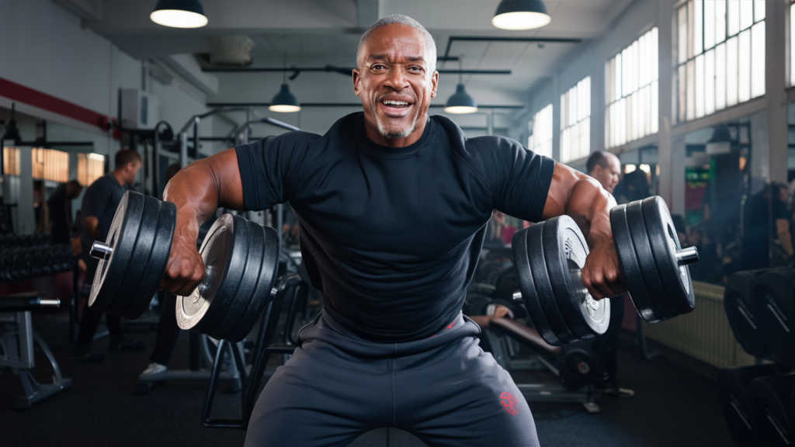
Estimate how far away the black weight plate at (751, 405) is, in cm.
223.4
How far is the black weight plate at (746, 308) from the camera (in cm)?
235.5
